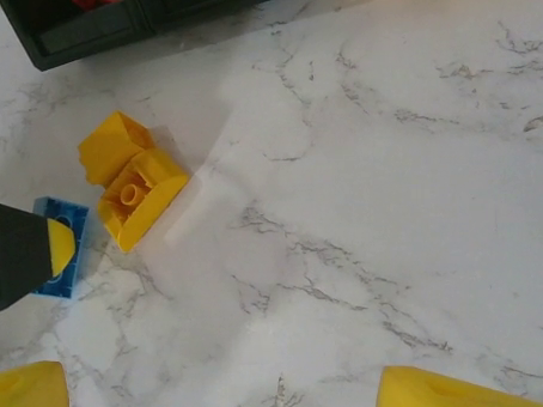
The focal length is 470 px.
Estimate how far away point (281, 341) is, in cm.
23.7
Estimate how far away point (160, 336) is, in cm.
27.6
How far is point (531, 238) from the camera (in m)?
0.19
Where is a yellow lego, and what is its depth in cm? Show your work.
Location: (139, 174)
Opposite edges: (99, 202), (159, 148)
Apparent span = sqrt((159 - 99)^2 + (202 - 148)^2) = 81 px
Actual span: about 5.1 cm
Depth = focal length * actual span / apparent span = 470 * 5.1 / 81 = 29.6 cm
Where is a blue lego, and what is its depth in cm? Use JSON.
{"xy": [72, 214], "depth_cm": 33.0}
